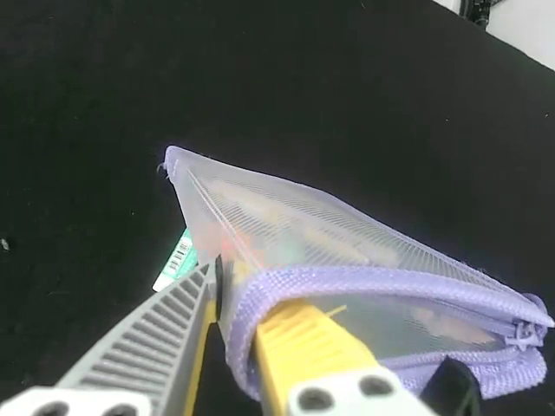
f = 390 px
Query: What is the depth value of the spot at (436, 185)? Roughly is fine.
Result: Approx. 0.37 meters.
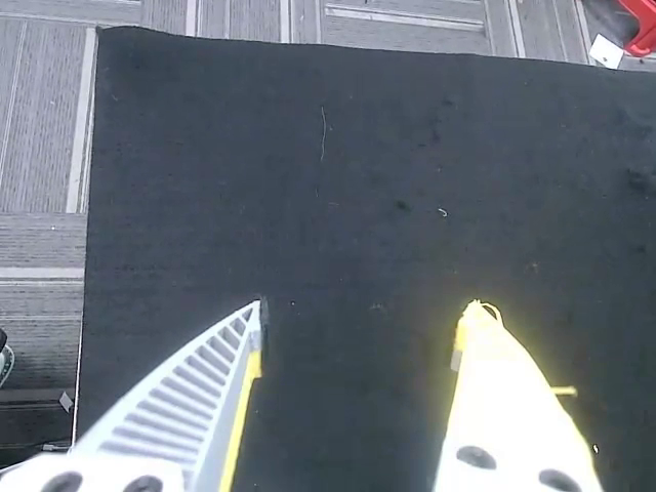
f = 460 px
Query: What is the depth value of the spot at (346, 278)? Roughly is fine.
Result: Approx. 0.32 meters.
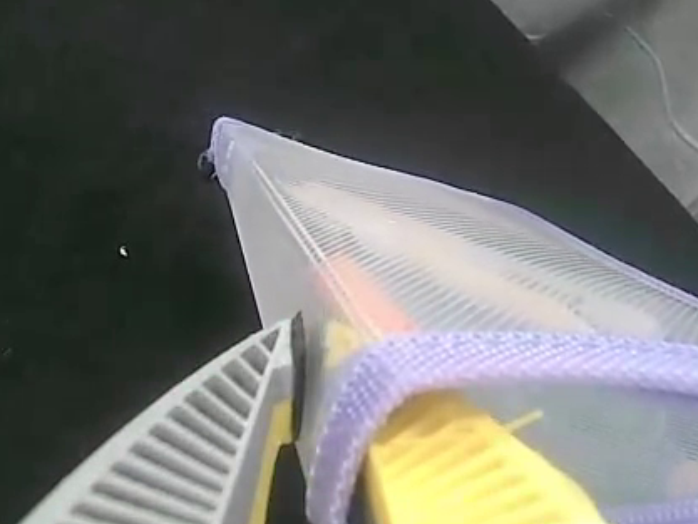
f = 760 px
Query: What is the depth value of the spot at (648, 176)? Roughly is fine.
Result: Approx. 0.42 meters.
